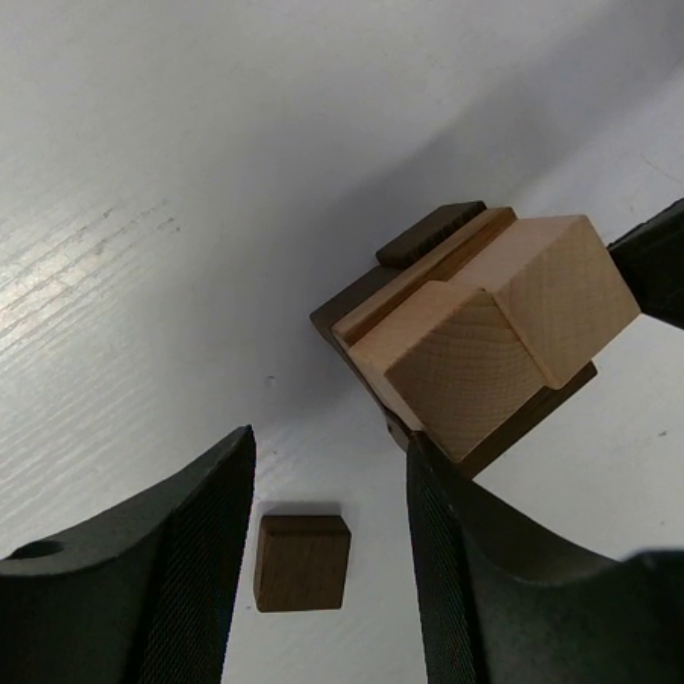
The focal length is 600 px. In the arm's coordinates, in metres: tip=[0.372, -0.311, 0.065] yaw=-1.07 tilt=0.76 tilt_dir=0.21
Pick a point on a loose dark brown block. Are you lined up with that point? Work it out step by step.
Loose dark brown block: at (302, 561)
Where the gripper would land, going straight down: (292, 394)
Gap right in the picture ~ 0.002 m
Gap up in the picture ~ -0.056 m
Picture right, in the arm's axes = (cos(yaw), sin(yaw)) = (cos(-1.07), sin(-1.07)) = (0.480, -0.877)
Picture up, in the arm's axes = (-sin(yaw), cos(yaw)) = (0.877, 0.480)
Move = gap right * picture right + gap up * picture up = 0.002 * (0.480, -0.877) + (-0.056) * (0.877, 0.480) = (-0.048, -0.029) m
New position = tip + move = (0.372, -0.311) + (-0.048, -0.029) = (0.324, -0.340) m
Distance to move = sqrt((-0.048)**2 + (-0.029)**2) = 0.056 m
Lined up (within 0.02 m)? 0.056 >= 0.02, so no
